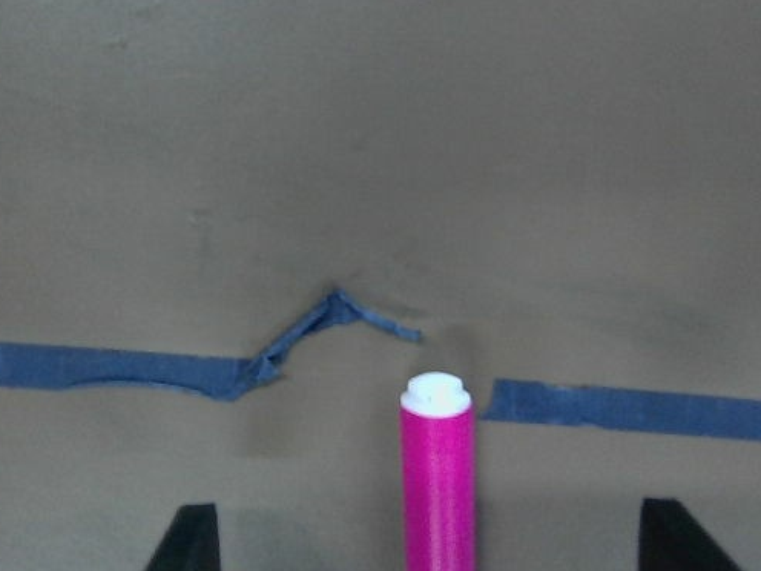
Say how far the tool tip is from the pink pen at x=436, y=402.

roughly 3.1 cm

